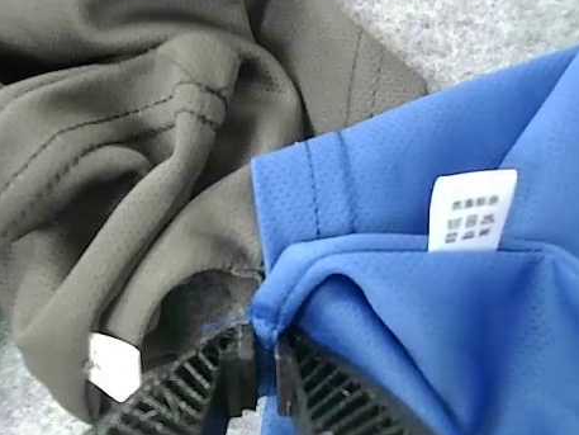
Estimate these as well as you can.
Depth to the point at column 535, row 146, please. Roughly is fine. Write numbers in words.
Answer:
One hundred sixteen millimetres
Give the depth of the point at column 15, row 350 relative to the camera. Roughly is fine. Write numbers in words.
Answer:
One hundred fifty millimetres
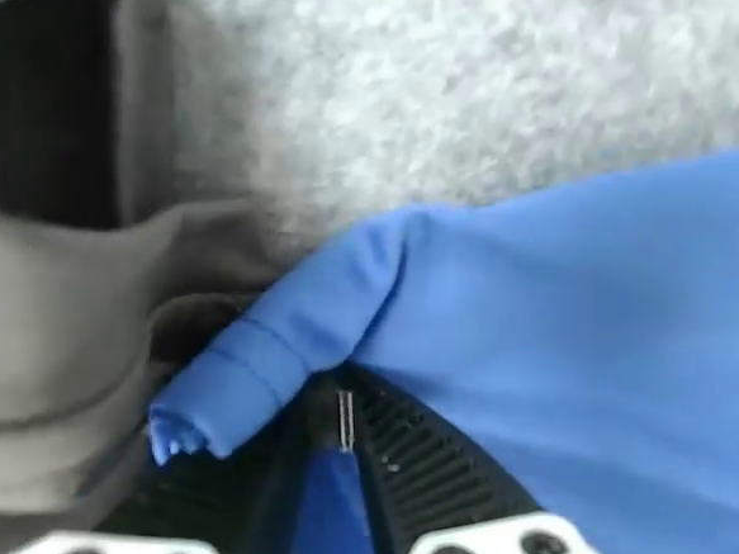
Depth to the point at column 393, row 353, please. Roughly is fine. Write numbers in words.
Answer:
One hundred thirteen millimetres
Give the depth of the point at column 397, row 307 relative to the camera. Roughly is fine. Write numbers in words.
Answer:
One hundred ten millimetres
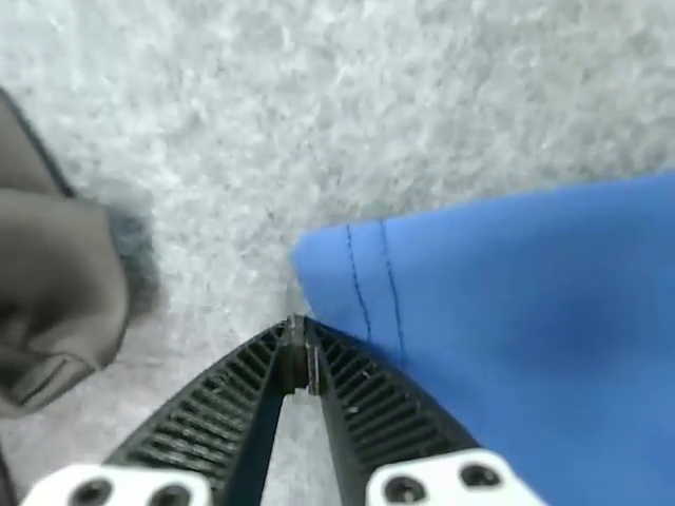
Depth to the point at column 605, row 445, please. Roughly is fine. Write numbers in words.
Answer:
One hundred seventeen millimetres
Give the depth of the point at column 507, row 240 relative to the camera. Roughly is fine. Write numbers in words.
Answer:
One hundred three millimetres
